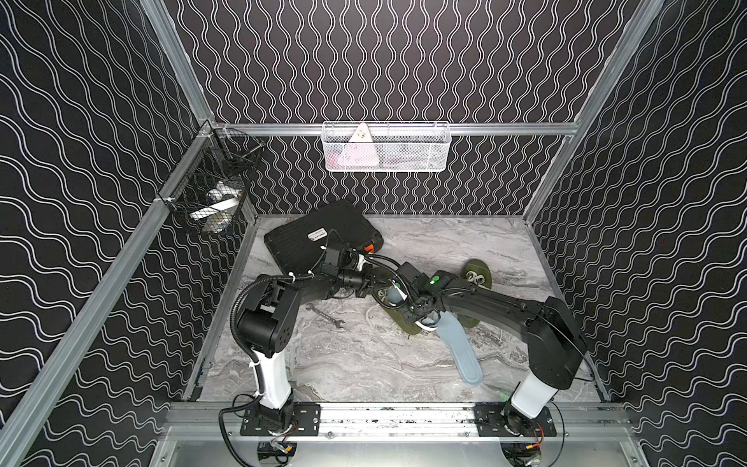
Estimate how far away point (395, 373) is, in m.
0.841
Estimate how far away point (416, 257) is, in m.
1.102
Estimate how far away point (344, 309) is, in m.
0.973
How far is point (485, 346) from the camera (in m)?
0.889
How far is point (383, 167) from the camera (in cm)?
93.1
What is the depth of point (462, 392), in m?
0.806
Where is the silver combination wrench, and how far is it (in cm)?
(338, 322), 92.7 cm
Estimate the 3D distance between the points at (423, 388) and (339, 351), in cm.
26.5
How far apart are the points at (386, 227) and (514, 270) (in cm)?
50.7
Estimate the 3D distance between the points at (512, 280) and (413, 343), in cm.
43.7
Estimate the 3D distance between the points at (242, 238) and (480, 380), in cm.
102.2
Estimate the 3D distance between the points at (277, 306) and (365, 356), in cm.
43.3
